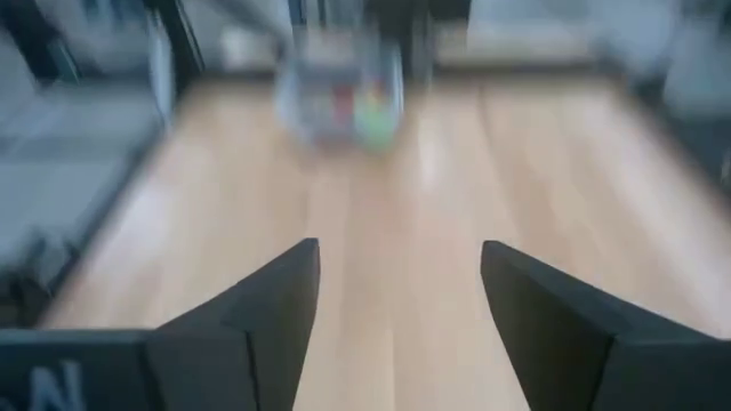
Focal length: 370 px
**How much distance separates the camera from the spot at pixel [178, 58], in cm? Leave out the unit.**
61.7

**How distant is the spot at pixel [57, 292] from the spot at pixel [377, 131], in cm? Leave out the unit.**
39.4

**How far apart are the spot at pixel [537, 153] and the spot at pixel [178, 58] in real space, point to point, in cm? Leave out the unit.**
58.6

**closer to camera: the spot at pixel [57, 292] or the spot at pixel [182, 86]?**
spot at pixel [57, 292]

**Does the spot at pixel [324, 209] lie beyond 25 cm of the camera? Return a boolean.**
true

**Tell me how far into the scene the spot at pixel [211, 45] sits, measured from the camera. In cm, please. Leave out the unit.**
66.4

**How far off is the spot at pixel [537, 153] from whoever took this picture, in cm? Leave out the unit.**
51.7

